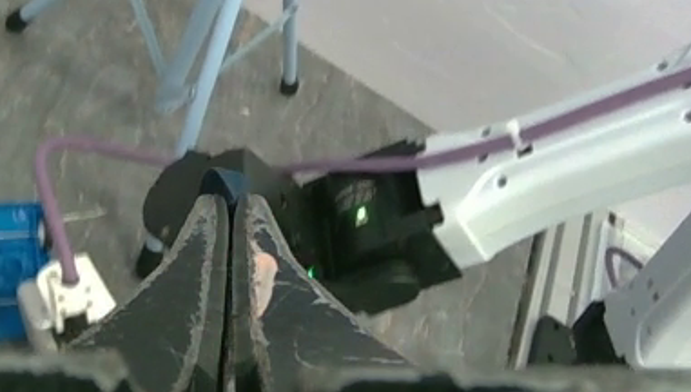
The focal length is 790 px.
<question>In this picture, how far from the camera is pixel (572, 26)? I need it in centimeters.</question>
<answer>82.9</answer>
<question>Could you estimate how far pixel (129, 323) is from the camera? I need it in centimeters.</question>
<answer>8.6</answer>
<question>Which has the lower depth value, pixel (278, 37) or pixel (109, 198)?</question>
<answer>pixel (109, 198)</answer>
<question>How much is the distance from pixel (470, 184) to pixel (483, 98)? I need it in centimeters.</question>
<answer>50.6</answer>
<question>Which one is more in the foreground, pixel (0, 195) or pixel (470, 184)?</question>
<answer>pixel (470, 184)</answer>
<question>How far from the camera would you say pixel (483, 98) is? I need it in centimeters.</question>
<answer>91.5</answer>
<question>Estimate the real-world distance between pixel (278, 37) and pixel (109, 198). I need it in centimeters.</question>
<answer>32.3</answer>
